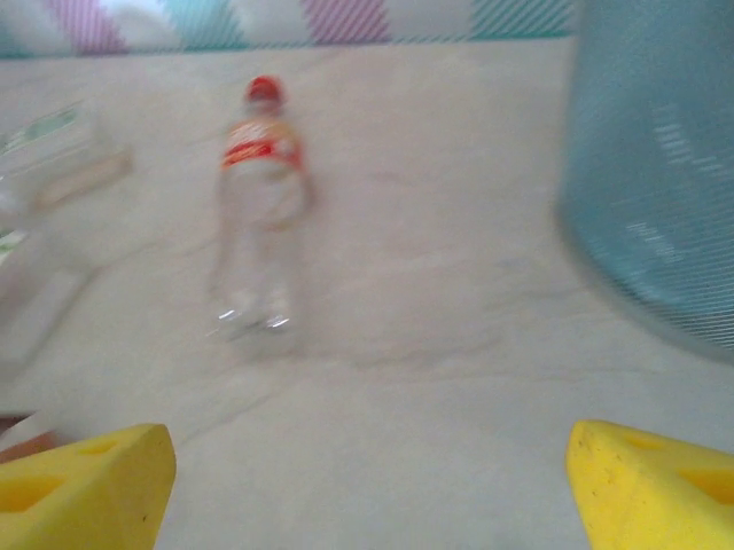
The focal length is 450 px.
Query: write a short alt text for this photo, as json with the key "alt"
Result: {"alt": "blurry view past two yellow gripper fingers of a clear bottle with a red cap lying on a pale marbled surface"}
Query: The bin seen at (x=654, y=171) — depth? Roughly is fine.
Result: 8 inches.
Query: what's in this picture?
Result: a clear plastic bottle with a red cap and a blue mesh-like container on a pale marbled surface, with some clear packaging at the left and yellow gripper fingers in front.
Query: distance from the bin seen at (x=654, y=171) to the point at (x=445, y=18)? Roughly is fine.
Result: 13 inches.
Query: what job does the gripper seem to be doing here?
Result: it looks like it's moving in to pick up something from the pale surface, maybe to tidy up.
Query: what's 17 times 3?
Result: it's 51
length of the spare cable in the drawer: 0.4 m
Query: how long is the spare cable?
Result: 0.4 m
